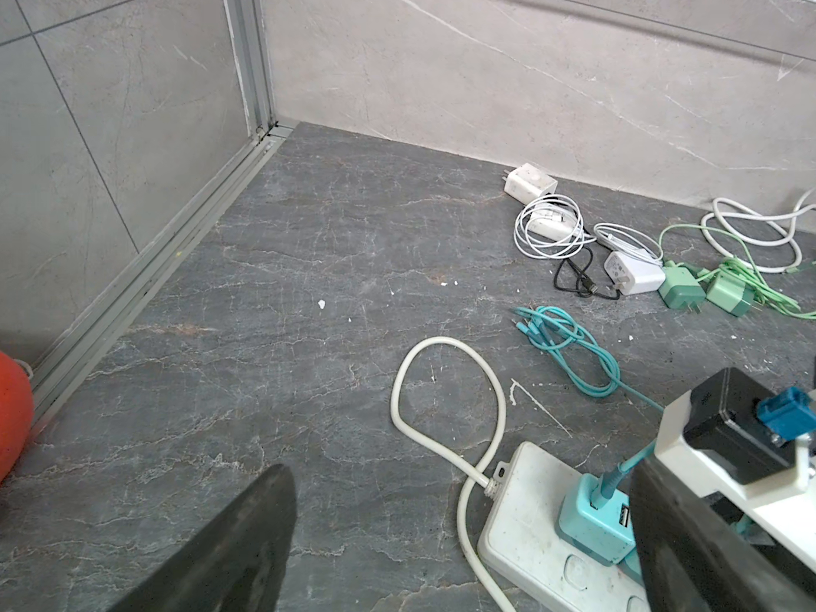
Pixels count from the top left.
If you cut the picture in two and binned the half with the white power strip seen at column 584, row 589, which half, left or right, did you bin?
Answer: Right
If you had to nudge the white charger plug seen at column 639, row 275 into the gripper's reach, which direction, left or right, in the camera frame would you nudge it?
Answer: Left
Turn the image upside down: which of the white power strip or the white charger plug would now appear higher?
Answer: The white power strip
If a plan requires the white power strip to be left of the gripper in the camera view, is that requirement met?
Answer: No
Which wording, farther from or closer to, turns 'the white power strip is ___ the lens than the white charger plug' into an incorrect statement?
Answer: Farther from
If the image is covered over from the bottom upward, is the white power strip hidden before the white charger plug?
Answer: Yes
